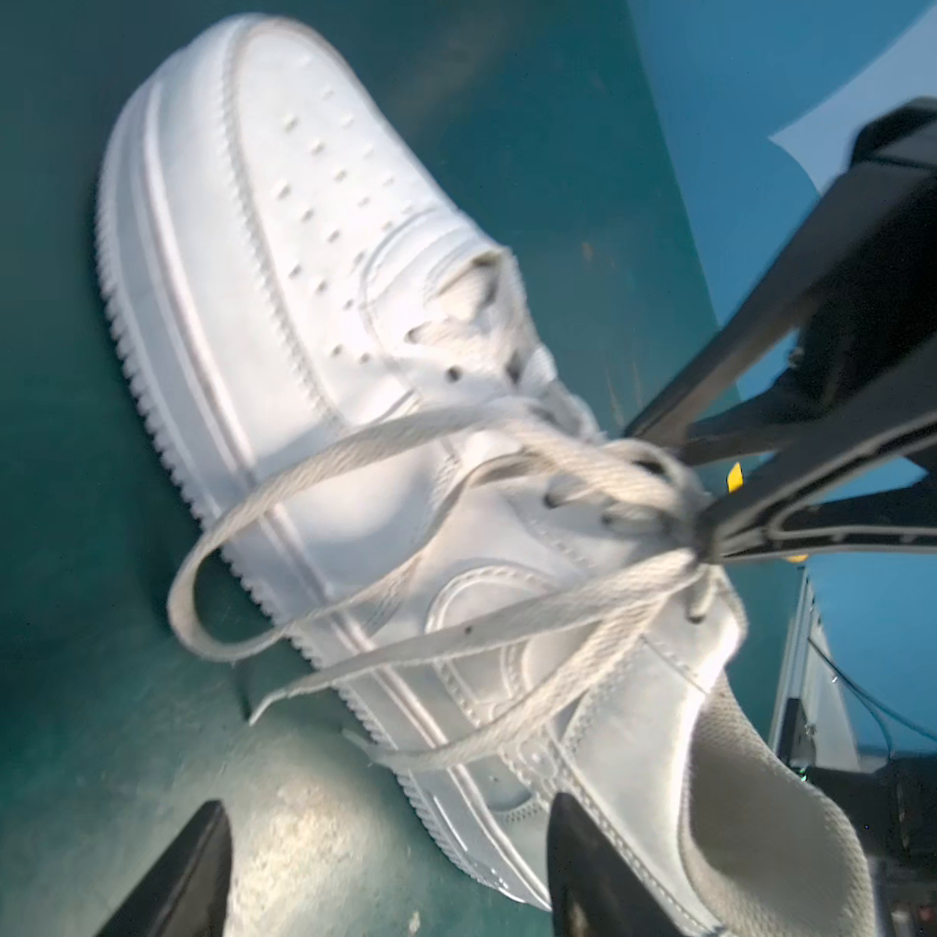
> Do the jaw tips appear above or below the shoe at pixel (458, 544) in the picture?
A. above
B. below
B
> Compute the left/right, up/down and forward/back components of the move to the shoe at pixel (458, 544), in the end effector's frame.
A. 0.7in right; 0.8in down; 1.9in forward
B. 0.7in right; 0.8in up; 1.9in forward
B
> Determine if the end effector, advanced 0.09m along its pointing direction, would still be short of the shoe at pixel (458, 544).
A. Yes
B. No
B
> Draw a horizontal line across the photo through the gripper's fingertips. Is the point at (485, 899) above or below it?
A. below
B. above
A
